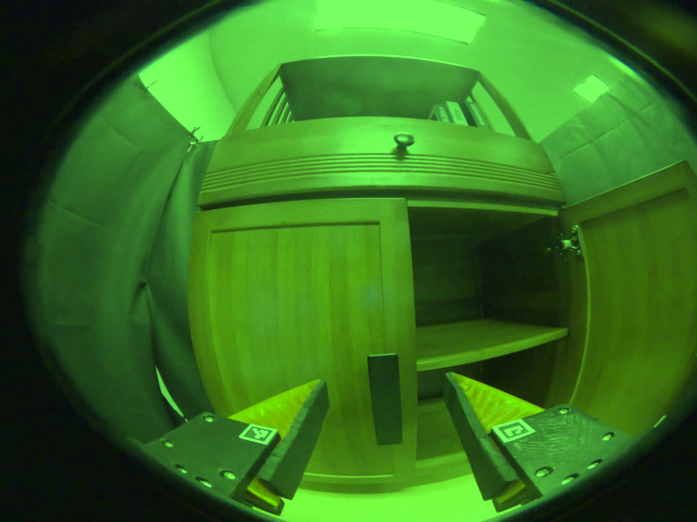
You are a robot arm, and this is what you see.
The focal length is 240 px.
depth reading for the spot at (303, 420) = 83 millimetres.
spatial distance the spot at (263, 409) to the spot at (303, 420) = 21 millimetres.
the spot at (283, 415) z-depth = 84 millimetres.
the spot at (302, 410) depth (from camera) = 91 millimetres.
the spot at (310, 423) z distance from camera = 88 millimetres.
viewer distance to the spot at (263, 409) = 86 millimetres.
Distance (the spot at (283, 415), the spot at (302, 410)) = 11 millimetres.
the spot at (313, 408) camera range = 100 millimetres.
